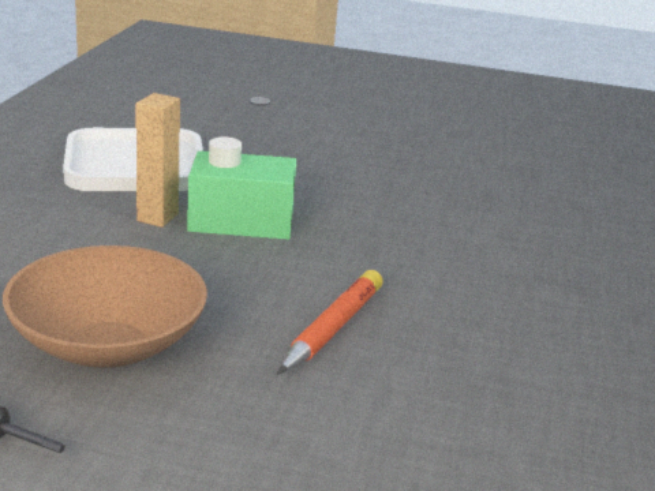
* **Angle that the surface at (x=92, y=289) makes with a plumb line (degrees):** 47 degrees
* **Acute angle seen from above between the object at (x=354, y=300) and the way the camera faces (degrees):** 24 degrees
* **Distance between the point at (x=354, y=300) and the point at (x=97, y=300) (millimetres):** 157 millimetres
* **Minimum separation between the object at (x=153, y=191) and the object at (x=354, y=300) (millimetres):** 155 millimetres
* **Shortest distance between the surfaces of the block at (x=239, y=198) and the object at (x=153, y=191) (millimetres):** 10 millimetres
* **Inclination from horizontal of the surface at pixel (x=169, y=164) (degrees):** 90 degrees
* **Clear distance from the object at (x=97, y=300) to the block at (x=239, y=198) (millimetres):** 98 millimetres
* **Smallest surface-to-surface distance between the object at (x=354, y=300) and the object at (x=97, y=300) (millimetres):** 53 millimetres
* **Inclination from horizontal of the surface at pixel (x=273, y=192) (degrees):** 90 degrees
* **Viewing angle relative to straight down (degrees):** 63 degrees
